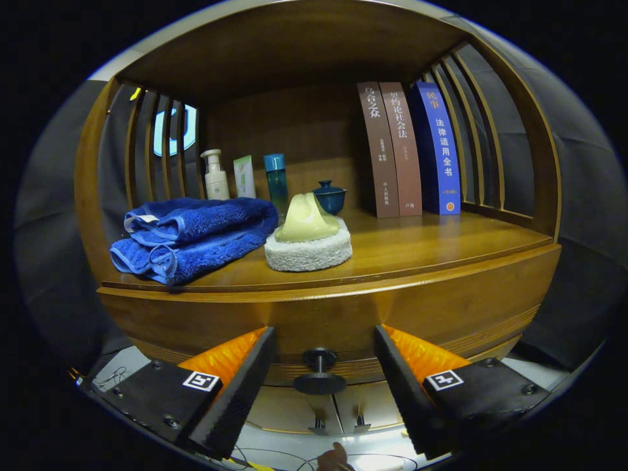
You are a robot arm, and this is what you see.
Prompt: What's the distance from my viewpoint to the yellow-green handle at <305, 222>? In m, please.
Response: about 0.169 meters

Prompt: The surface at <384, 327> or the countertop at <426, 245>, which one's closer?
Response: the surface at <384, 327>

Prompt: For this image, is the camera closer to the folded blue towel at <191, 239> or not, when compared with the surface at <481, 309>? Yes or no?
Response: no

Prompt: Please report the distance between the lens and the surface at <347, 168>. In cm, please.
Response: about 45.2 centimeters

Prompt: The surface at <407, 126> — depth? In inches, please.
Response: about 10.4 inches

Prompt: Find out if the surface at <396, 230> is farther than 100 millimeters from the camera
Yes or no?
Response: yes

